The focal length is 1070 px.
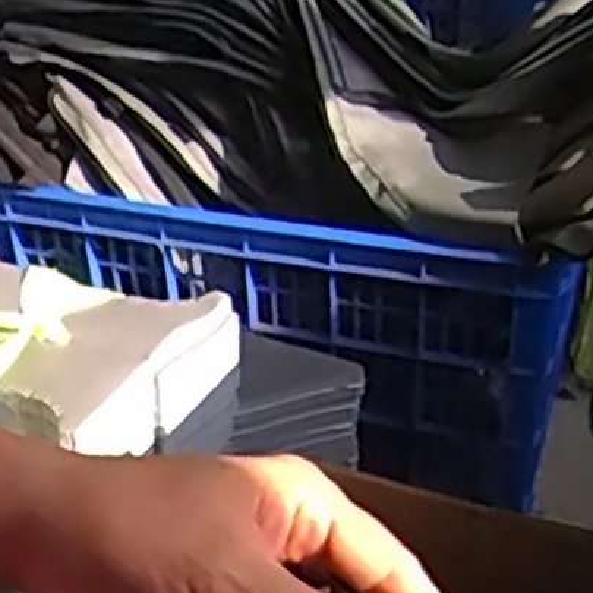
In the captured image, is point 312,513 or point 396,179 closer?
point 312,513

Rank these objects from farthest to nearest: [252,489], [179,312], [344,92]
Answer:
[344,92] → [179,312] → [252,489]

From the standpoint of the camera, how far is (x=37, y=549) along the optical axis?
12.61 inches

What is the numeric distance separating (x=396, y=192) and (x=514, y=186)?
137mm

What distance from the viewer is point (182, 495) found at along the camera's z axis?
1.025ft

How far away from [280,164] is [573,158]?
1.343 feet

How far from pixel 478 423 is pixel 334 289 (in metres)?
0.261

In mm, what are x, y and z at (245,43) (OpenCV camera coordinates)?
(-69, -336, 1480)

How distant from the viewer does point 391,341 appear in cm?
136.6

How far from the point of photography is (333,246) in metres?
1.339

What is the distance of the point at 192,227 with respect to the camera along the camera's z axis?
1.400 metres

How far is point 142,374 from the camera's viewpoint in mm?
921

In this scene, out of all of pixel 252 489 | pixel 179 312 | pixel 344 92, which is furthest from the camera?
pixel 344 92

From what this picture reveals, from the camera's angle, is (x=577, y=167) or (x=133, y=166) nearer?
(x=577, y=167)

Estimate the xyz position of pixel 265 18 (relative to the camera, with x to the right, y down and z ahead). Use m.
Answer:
(-0.041, -0.367, 1.475)

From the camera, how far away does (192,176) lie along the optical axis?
1.450 meters

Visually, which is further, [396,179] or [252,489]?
[396,179]

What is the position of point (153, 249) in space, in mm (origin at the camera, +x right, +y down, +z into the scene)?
(-191, -61, 1441)

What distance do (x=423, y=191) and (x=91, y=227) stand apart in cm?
45.7

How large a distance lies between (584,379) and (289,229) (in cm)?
59.4

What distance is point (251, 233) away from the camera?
1.368 metres

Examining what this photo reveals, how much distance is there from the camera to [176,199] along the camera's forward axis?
144.7 centimetres

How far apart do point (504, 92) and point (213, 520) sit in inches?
45.32
